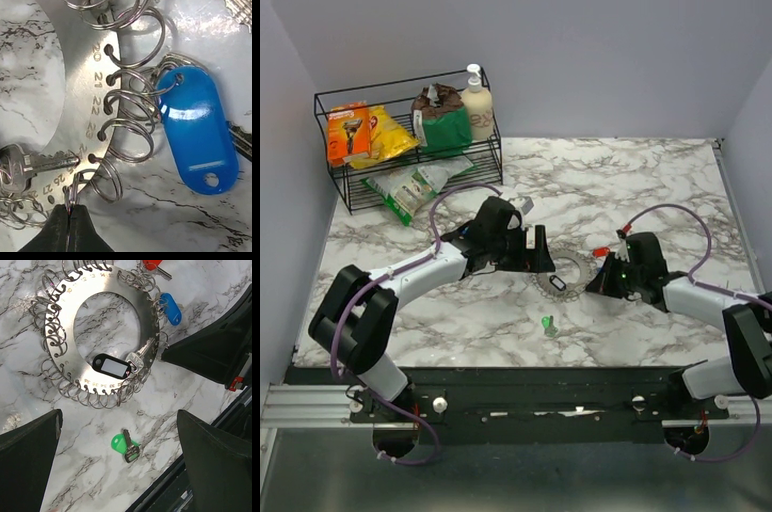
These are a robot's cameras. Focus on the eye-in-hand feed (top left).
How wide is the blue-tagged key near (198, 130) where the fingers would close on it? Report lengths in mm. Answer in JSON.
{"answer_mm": 22}
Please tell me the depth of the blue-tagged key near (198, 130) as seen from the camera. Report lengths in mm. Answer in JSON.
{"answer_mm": 120}
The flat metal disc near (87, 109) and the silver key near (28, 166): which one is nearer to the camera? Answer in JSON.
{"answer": "flat metal disc"}
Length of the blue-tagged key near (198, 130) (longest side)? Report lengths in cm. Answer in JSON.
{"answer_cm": 4.8}
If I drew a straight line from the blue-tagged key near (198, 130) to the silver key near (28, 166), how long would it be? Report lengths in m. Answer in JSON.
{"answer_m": 0.087}
